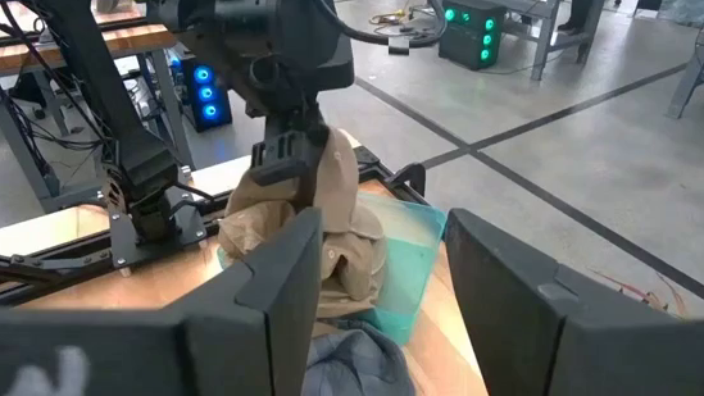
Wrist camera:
fingertips—the tan hat @ (323, 185) distance?
(1) 121.7 cm (2) 60.0 cm (3) 29.6 cm
3
By how much should the gripper move forward to bring its tips level with the cap @ (350, 364)?
(1) 49.6 cm (2) 23.4 cm
2
What side-to-side motion aligns the claw with the cap @ (350, 364)?
Left by 0.7 cm.
